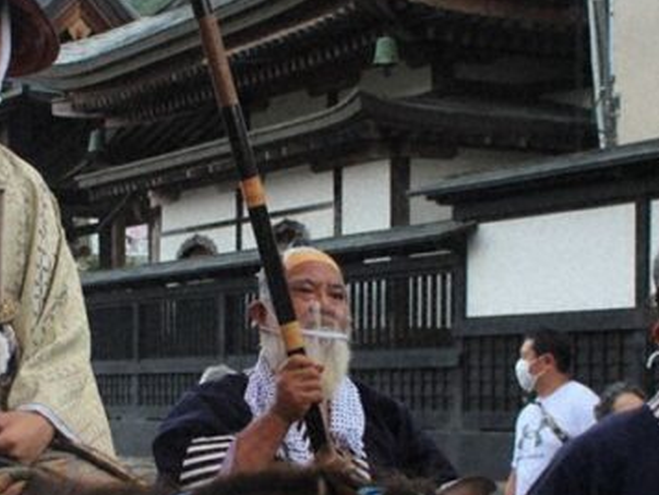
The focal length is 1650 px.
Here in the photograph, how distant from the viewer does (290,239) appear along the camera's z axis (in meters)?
16.6

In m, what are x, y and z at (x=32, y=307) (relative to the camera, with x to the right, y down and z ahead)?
(-0.70, 0.14, 3.86)

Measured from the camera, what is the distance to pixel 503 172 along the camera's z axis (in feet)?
41.8

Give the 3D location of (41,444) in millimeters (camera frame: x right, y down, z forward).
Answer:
(-633, 433, 3576)

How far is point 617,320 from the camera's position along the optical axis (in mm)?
11980

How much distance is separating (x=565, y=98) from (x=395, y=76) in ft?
5.74

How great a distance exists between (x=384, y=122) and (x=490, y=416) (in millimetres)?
3703

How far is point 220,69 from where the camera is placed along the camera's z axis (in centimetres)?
361

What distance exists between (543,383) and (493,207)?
4260 millimetres

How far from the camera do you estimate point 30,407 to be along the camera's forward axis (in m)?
3.62

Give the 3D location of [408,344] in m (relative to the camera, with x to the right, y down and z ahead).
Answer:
(0.67, 0.83, 14.25)

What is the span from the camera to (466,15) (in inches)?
626

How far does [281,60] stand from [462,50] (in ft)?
7.24

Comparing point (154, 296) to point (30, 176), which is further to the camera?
point (154, 296)

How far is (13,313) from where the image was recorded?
3841 millimetres

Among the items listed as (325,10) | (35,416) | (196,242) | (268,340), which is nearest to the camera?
(35,416)

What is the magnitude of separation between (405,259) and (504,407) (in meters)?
1.77

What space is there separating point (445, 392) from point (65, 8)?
15906mm

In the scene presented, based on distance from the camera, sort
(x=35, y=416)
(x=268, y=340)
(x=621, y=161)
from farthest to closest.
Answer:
(x=621, y=161) > (x=268, y=340) > (x=35, y=416)

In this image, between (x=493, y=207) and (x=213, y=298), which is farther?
(x=213, y=298)

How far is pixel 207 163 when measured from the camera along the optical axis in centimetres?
1858

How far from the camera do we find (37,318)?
152 inches

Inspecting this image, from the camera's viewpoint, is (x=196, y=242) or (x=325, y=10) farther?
(x=196, y=242)
